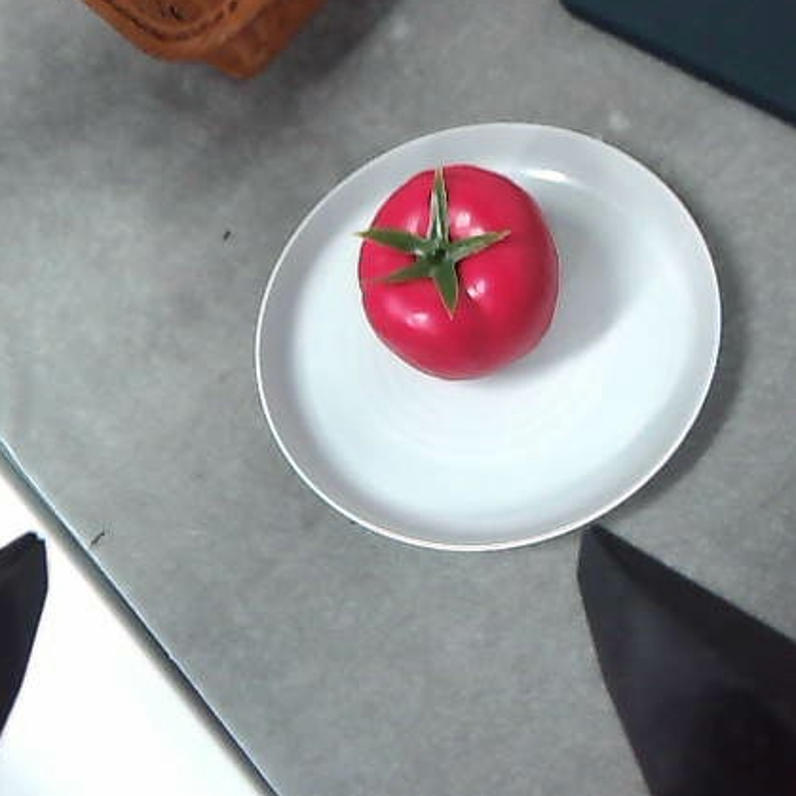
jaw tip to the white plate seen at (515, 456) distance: 22.7 cm
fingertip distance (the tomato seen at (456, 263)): 19.7 cm
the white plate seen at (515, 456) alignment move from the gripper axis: right: 7.9 cm, then down: 8.8 cm
